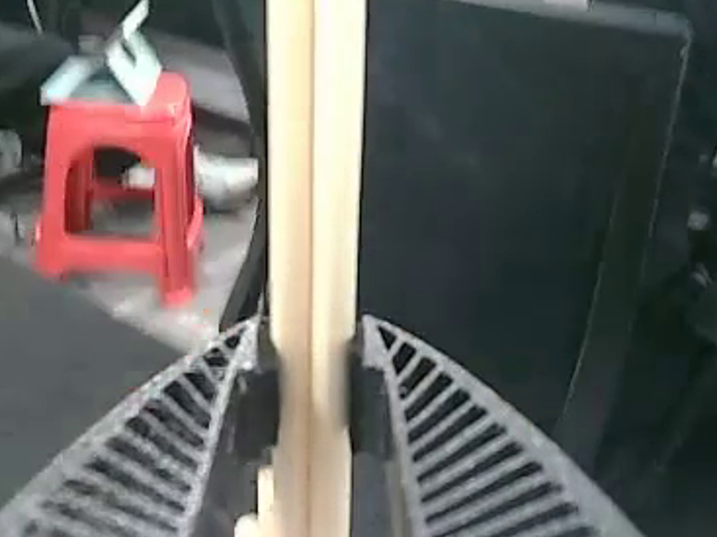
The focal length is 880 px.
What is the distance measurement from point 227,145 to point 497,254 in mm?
1434

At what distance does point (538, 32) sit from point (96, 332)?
344mm

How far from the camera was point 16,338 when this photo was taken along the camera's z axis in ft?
1.675

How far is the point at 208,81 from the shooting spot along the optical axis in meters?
2.001

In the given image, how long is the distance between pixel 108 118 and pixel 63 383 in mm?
1051

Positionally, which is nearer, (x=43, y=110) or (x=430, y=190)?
(x=430, y=190)

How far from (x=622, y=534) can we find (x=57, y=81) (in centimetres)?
157.5

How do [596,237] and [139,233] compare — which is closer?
[596,237]

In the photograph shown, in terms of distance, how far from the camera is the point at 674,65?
22.34 inches

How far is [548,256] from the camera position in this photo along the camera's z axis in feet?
2.407

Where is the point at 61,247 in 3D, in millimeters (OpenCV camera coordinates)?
(-525, -39, 1575)

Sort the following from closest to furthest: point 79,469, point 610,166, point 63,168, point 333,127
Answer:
point 79,469 → point 333,127 → point 610,166 → point 63,168

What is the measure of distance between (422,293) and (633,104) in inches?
11.18

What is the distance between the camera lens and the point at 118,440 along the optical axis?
10.2 cm

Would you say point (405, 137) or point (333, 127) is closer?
point (333, 127)

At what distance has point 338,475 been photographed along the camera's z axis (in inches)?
5.58

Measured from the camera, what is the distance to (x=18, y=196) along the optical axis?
1867 mm

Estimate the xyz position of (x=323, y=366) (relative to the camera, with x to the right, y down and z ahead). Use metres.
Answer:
(-0.005, 0.015, 0.134)

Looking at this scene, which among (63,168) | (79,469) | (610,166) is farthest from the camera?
(63,168)

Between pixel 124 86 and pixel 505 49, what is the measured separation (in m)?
1.022

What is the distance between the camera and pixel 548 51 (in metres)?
0.597

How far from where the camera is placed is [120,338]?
0.517 meters

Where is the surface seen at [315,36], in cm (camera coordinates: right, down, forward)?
(-0.6, -3.2, 11.9)
